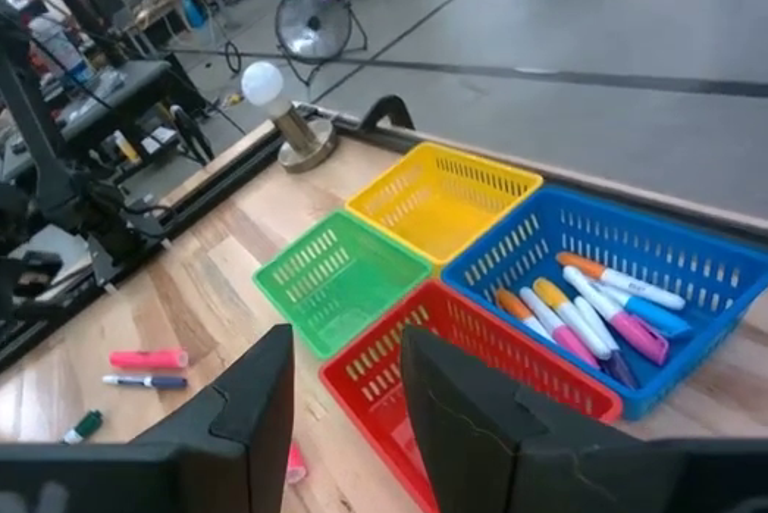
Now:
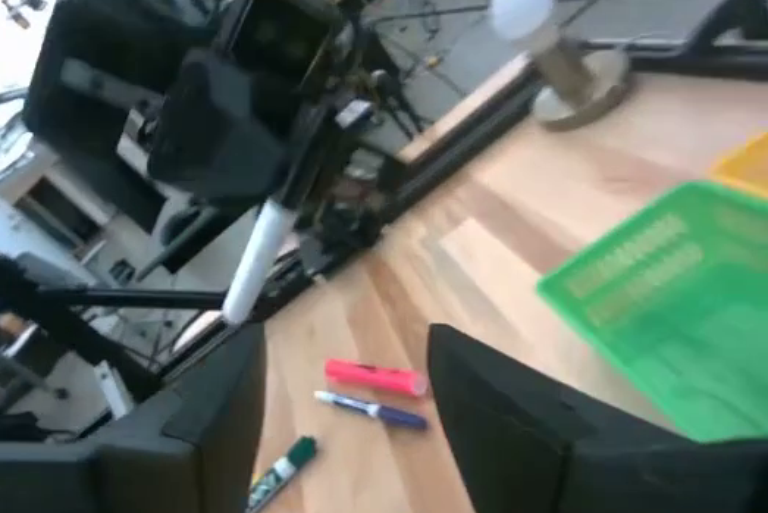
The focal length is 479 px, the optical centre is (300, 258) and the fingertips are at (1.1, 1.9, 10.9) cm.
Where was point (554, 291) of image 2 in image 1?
[264, 280]
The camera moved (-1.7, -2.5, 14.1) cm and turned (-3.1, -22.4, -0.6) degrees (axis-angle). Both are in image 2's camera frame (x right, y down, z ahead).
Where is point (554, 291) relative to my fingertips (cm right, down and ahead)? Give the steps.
Same point in image 1: (264, 280)
Lens distortion: small
With the camera's turn undone = (264, 280) rotated by (3.1, 22.4, 0.6) degrees = (456, 255)
Disparity in x = 456 − 554 = -98 px
Pixels from centre = 456 − 300 = 156 px
Depth = (focal length × move right − pixels from centre × move ahead) / disparity = (479 × (-1.7) − 156 × 14.1) / (-98) = (-814.3 − 2199.6) / (-98) = -3013.9 / (-98) = 30.8 cm
Right of the camera = (x − centre x) × depth / focal length = (554 − 300) × 30.8 / 479 = 16.3 cm
Down from the camera = (y − centre y) × depth / focal length = (291 − 258) × 30.8 / 479 = 2.1 cm
Offset = (right, down, depth) − fingertips = (16.3, 2.1, 30.8) − (1.1, 1.9, 10.9) = (15.2, 0.2, 19.9) cm
Would closing now pinch that exact spot? no
